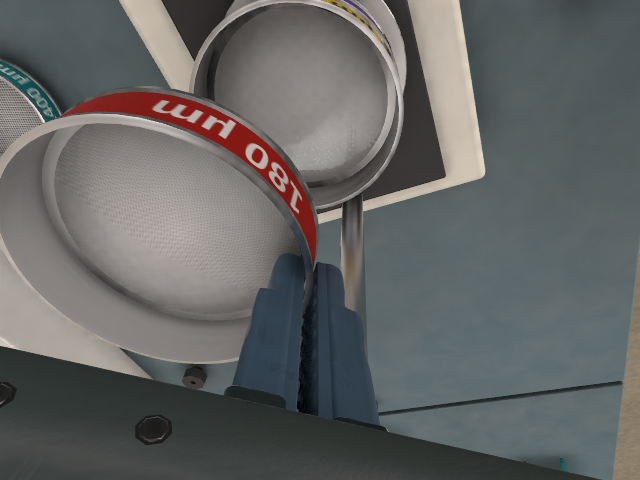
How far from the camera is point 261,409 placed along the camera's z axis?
0.202 feet

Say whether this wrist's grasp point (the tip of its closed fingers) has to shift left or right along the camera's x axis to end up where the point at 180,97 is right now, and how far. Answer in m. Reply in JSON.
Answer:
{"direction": "left", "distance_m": 0.036}

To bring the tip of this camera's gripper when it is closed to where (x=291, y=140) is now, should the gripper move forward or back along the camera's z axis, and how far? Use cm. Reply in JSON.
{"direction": "forward", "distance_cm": 7.2}

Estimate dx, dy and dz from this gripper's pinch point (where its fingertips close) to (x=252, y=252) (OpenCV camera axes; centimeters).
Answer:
(-2.1, -1.1, 0.2)

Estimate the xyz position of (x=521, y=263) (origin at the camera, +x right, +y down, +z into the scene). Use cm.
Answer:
(22.5, 2.6, 43.4)

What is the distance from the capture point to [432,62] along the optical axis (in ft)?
0.83

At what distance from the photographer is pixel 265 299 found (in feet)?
0.37

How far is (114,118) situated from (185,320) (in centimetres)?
10.5

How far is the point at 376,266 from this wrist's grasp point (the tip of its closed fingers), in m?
0.31

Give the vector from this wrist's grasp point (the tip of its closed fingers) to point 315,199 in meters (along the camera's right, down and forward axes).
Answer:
(0.003, -0.040, 0.078)

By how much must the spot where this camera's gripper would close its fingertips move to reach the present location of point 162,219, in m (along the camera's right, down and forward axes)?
(-0.053, -0.024, -0.005)

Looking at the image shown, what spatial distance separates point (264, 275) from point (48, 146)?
0.288ft

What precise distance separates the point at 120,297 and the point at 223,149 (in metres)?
0.10

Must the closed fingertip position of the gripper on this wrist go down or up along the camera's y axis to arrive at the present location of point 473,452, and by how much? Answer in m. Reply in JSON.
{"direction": "down", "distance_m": 0.021}

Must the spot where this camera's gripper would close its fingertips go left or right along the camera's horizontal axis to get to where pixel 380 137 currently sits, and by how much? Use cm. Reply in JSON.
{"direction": "right", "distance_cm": 4.0}

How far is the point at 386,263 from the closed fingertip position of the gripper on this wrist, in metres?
0.31

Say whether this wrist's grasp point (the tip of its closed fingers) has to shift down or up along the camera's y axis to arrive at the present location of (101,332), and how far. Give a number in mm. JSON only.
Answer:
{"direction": "down", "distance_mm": 22}

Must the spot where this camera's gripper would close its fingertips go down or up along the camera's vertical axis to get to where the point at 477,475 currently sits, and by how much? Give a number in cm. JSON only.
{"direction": "down", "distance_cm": 2.2}

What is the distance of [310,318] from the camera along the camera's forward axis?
0.399 feet

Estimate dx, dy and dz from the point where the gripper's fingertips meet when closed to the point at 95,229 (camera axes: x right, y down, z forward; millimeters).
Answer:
(-82, -20, 1)
